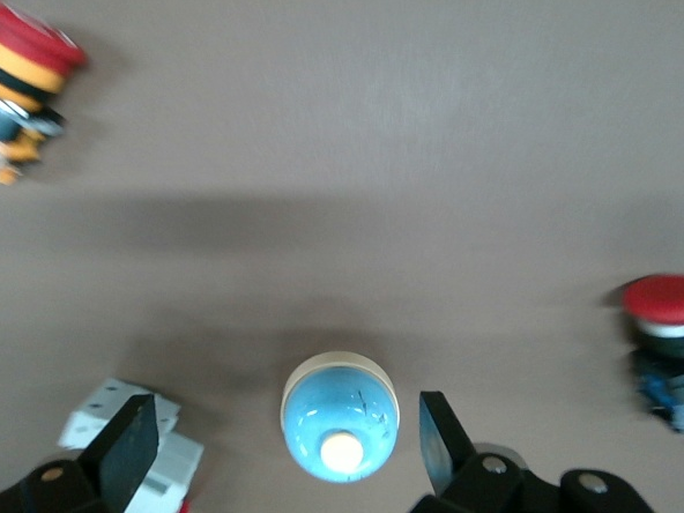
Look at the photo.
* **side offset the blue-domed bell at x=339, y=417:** 22 millimeters right
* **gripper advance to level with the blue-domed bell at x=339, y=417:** 44 millimeters
